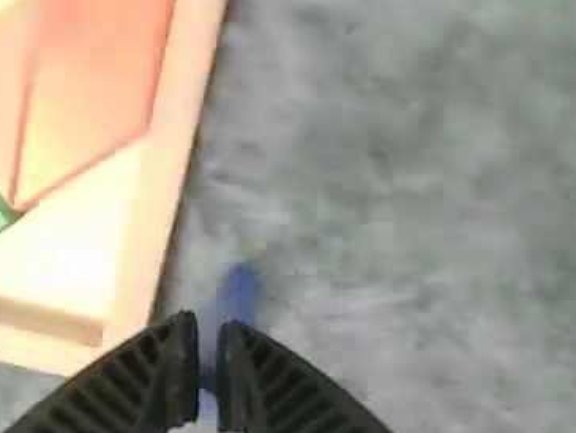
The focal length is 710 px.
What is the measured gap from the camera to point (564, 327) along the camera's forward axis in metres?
0.18

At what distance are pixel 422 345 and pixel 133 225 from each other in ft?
0.25

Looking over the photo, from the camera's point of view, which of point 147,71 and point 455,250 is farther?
point 455,250

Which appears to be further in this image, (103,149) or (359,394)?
(359,394)

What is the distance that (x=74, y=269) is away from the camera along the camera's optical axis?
168 mm

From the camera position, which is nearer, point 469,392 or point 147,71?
point 147,71

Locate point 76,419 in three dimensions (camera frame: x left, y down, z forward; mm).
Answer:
(29, 28, 96)

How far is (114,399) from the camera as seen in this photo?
10.3cm

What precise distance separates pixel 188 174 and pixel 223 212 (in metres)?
0.01

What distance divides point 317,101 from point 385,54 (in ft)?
0.06

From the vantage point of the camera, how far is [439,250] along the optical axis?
0.559 feet

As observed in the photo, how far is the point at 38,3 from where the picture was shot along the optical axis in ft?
0.47

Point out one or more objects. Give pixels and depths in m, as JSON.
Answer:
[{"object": "tray", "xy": [150, 233], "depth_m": 0.159}]

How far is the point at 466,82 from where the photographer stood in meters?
0.16

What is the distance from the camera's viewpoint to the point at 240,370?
0.378 ft

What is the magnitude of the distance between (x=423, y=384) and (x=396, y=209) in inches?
1.84

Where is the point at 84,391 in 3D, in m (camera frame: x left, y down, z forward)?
(0.030, 0.025, 0.102)

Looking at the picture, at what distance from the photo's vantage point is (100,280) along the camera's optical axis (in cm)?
16.9
